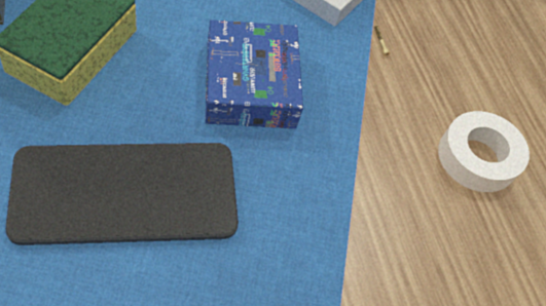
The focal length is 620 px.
Q: Can you tell me whether the spot at (56, 225) or the spot at (213, 66) is closer to the camera?
A: Looks like the spot at (56, 225).
Q: Range to the sponge at (67, 35) (metres)?
A: Close to 0.447 m.
Q: Estimate how far from the lens the spot at (88, 175) is. I need it in metres.
A: 0.423 m.
Q: Please report the distance between the lens and the spot at (151, 304). I need it in metres.
A: 0.392 m, roughly.
